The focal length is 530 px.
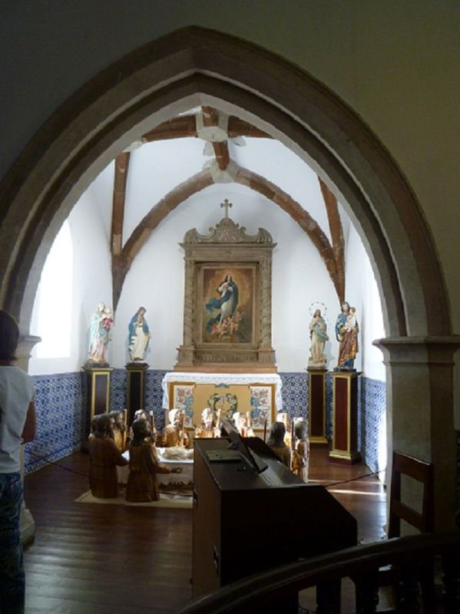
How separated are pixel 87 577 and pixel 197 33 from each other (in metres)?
4.04

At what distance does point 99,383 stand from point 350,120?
6899 mm

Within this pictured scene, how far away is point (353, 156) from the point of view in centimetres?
388

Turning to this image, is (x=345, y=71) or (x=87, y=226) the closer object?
(x=345, y=71)

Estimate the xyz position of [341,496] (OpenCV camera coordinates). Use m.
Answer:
(1.32, 2.25, 6.34)

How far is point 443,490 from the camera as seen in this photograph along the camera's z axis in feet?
11.6

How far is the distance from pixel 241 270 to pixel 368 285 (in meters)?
3.08

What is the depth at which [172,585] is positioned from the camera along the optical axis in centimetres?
365

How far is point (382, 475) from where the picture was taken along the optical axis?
23.9ft

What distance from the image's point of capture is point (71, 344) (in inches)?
362

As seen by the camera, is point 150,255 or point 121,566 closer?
point 121,566

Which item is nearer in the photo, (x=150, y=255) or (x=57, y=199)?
(x=57, y=199)

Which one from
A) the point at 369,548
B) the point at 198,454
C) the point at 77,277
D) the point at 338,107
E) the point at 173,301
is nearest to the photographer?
the point at 369,548

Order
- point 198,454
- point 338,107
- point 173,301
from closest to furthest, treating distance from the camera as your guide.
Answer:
point 198,454 → point 338,107 → point 173,301

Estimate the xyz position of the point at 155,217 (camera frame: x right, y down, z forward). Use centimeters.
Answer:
(-153, -184, 1097)

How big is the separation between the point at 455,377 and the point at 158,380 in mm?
7999

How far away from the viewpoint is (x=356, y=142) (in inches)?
150

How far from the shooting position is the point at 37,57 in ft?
13.4

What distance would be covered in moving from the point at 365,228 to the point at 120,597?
3087 millimetres

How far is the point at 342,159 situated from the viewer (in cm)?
400

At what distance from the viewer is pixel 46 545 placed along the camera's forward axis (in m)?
4.37

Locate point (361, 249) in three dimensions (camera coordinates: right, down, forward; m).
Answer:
(2.21, -0.96, 8.97)

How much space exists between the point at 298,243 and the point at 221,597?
32.8 ft
